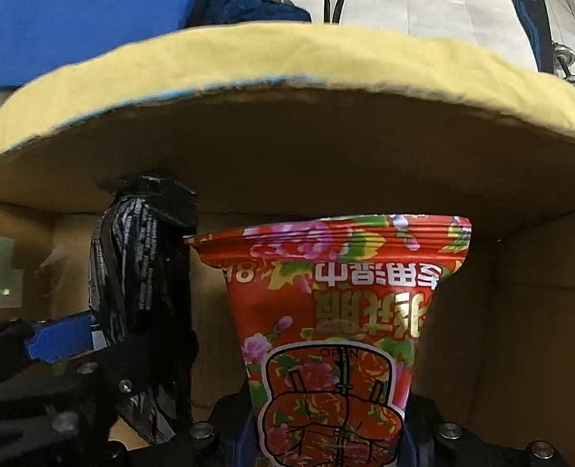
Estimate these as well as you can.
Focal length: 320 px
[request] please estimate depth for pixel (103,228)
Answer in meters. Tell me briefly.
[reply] Depth: 0.101 metres.
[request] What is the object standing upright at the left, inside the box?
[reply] A shiny black wrapped package
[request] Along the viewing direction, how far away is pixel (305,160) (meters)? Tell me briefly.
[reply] Looks like 0.090 metres.
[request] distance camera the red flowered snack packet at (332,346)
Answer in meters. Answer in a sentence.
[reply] That's 0.075 metres.
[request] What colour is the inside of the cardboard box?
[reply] Brown
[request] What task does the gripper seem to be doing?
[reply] Packing or unpacking a box
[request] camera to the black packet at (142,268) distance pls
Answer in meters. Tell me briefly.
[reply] Estimated at 0.098 metres.
